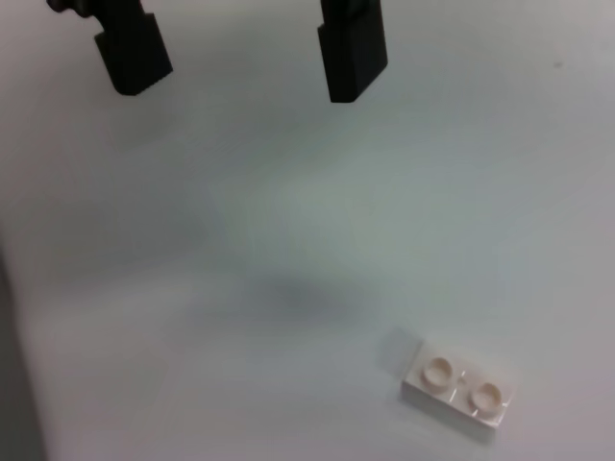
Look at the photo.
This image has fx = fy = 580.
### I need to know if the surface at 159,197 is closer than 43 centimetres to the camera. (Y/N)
Y

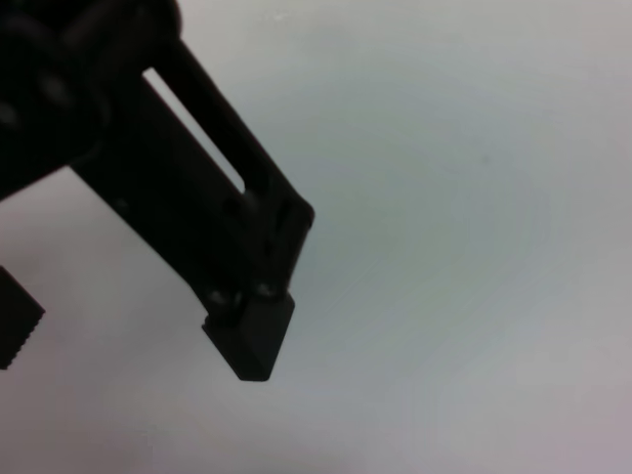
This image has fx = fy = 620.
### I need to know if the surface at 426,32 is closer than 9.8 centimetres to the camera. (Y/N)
N

